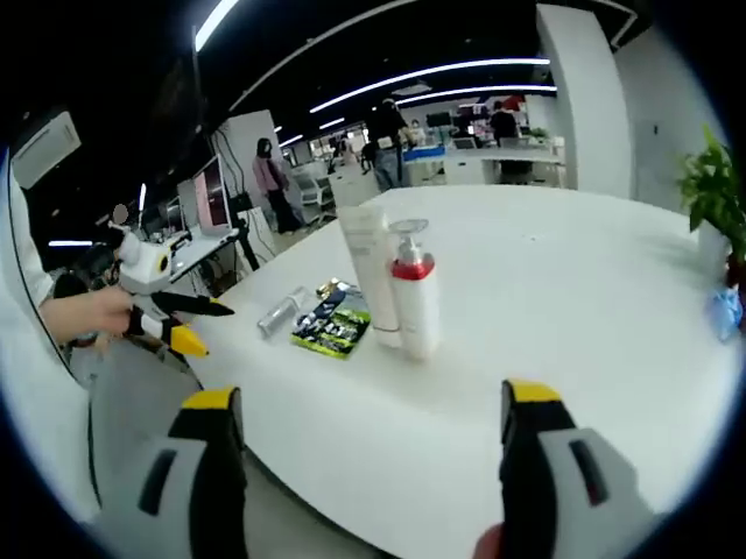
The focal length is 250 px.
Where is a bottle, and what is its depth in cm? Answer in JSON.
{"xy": [413, 268], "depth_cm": 22.9}
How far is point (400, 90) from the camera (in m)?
4.24
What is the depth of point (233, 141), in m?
3.50
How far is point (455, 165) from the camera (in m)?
2.09
